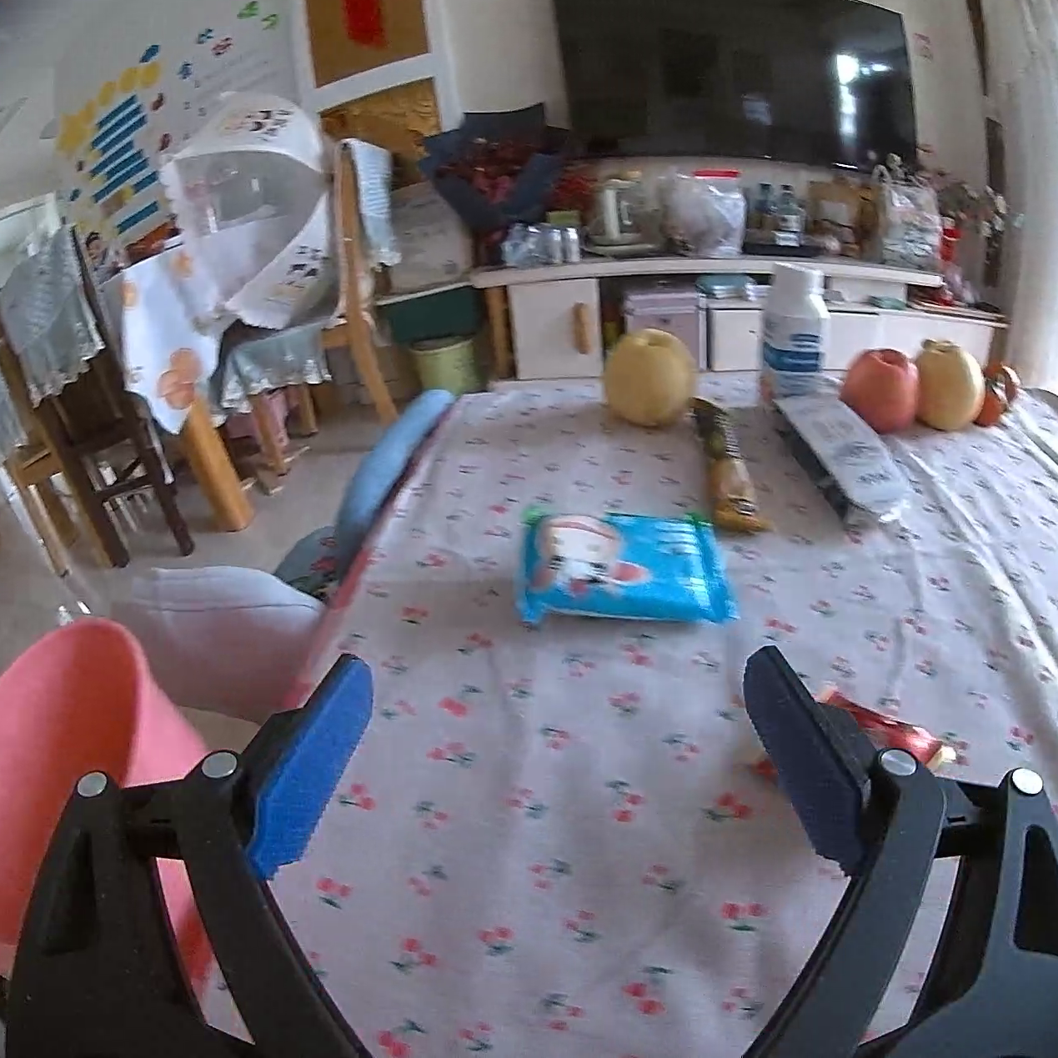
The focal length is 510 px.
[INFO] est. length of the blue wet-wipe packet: 10.5 centimetres
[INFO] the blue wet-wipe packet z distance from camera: 24.4 centimetres
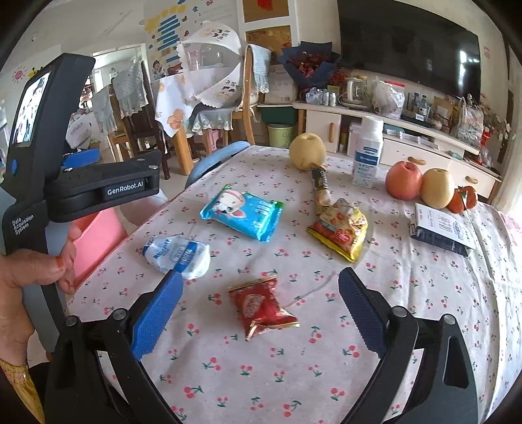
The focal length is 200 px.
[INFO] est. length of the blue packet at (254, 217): 10.2 centimetres
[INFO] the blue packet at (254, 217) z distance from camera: 27.4 centimetres
